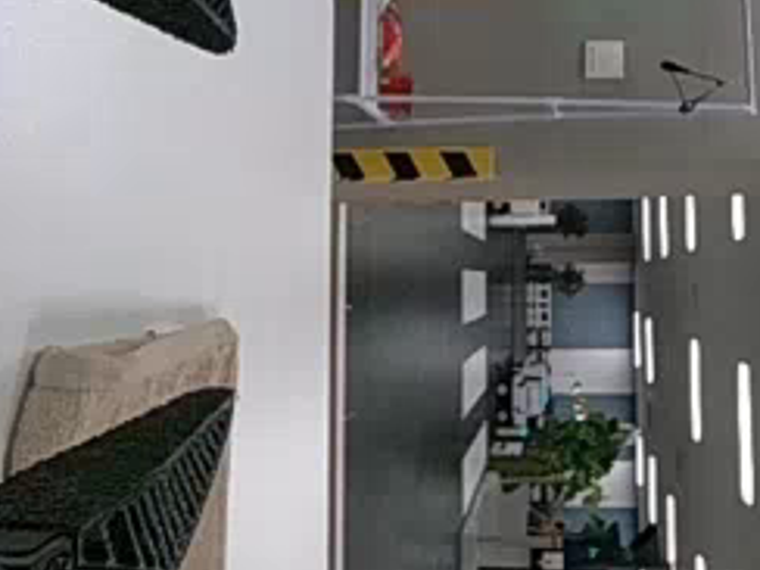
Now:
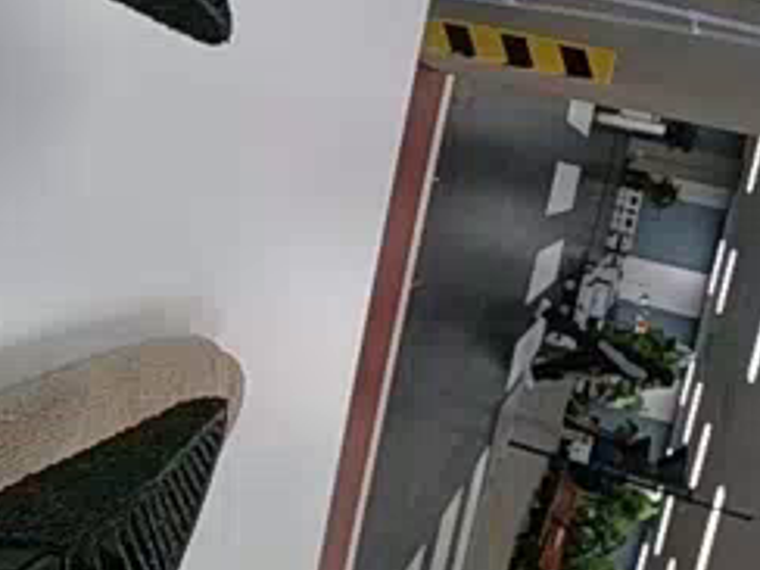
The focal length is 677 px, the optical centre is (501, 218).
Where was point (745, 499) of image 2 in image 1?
[725, 559]
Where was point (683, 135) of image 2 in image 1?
[574, 221]
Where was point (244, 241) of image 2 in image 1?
[228, 311]
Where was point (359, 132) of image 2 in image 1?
[299, 219]
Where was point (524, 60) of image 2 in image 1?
[411, 172]
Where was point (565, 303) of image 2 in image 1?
[501, 410]
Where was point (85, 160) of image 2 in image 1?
[117, 240]
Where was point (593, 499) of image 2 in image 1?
out of view
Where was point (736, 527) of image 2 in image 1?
out of view
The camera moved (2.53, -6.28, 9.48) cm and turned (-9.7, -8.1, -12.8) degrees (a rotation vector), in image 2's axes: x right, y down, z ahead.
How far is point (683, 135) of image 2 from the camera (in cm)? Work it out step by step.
In image 1: (574, 221)
Lens distortion: small
Without the rotation = (574, 221) rotated by (9.7, 8.1, 12.8) degrees = (684, 133)
Parallax in y = 133 − 135 = -2 px, too small to triangulate
Estimated depth ≈ 1332.4 cm
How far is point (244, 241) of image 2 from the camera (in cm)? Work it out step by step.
In image 1: (228, 311)
Lens distortion: small
Without the rotation = (228, 311) rotated by (9.7, 8.1, 12.8) degrees = (333, 146)
Parallax in y = 146 − 241 = -95 px
Pixels from centre = 146 − 218 = -72 px
Depth = (focal length × move down − pixels from centre × move ahead) / parallax = (677 × (-6.28) − (-72) × 9.48) / (-95) = (-4251.56 − (-682.56)) / (-95) = -3569 / (-95) = 37.6 cm
